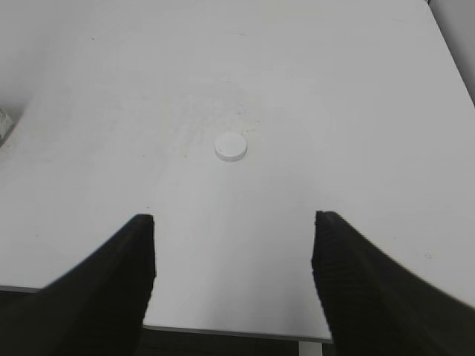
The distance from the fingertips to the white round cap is thirteen inches.
